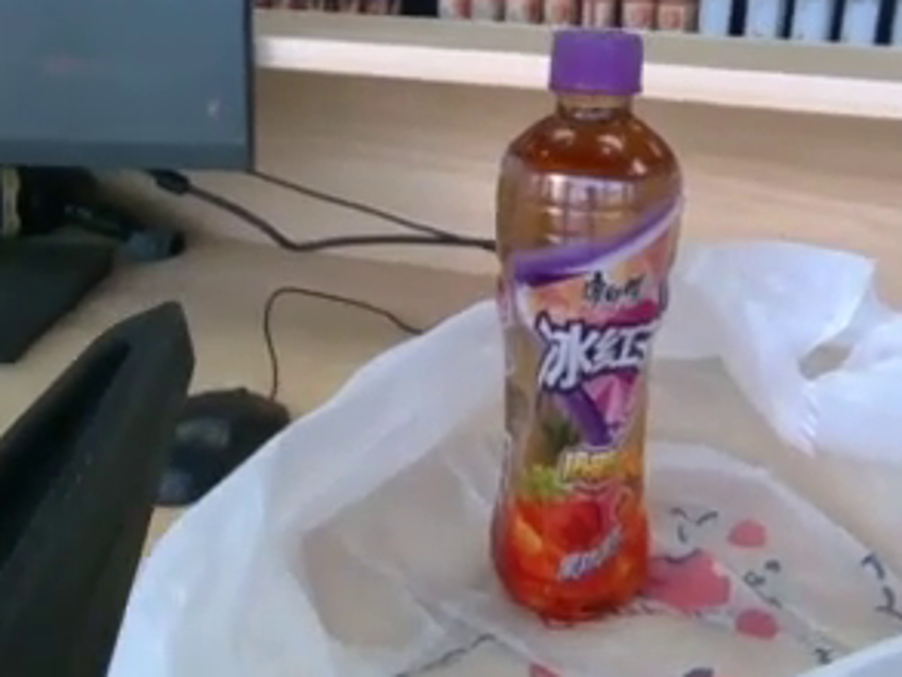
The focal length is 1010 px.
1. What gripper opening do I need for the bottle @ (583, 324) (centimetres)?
5.3 cm
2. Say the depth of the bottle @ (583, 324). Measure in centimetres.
32.2 cm
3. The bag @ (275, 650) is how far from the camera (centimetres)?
31.6 cm
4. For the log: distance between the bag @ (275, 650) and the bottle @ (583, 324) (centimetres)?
14.1 cm
